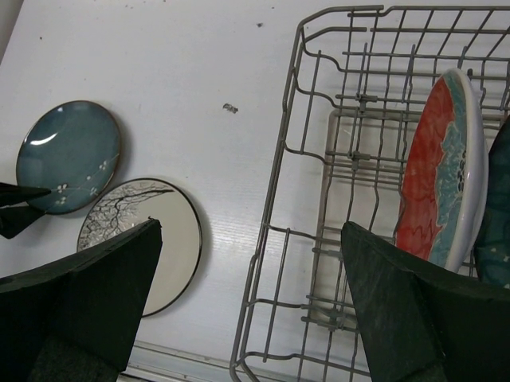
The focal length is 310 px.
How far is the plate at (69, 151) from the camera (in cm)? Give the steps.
Physical size ≈ 20.8 cm
Opposite edges: (35, 207), (102, 106)
Size in pixels = √((102 − 35)² + (207 − 106)²) = 121 px
Depth = focal length × physical size / size in pixels = 310 × 20.8 / 121 = 53.3 cm
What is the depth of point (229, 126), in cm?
52.2
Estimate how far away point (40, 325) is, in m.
0.070
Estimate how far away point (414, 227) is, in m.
0.337
